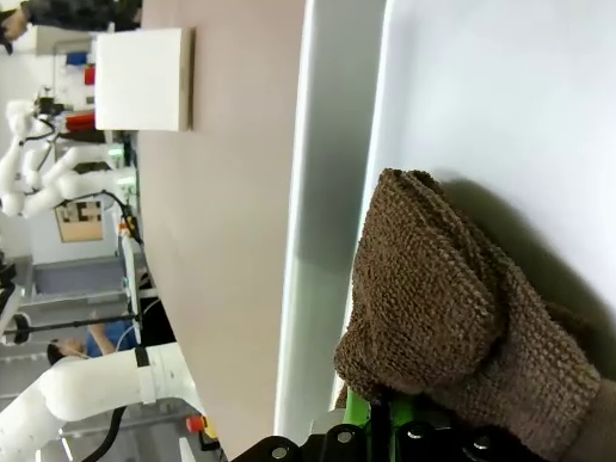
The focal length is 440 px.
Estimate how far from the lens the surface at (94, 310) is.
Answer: 4.680 metres
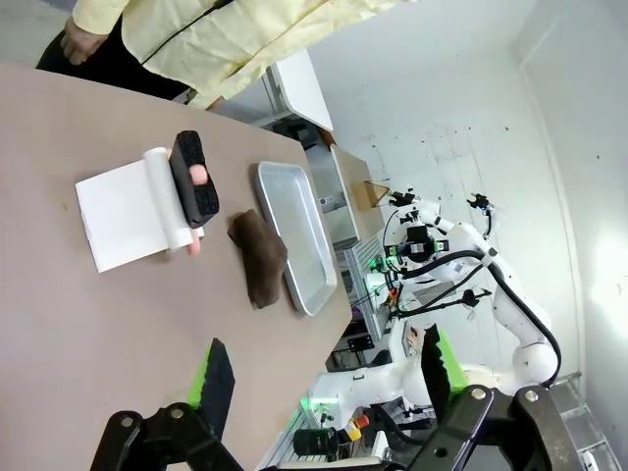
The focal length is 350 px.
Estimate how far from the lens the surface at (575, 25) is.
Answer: 1.632 metres
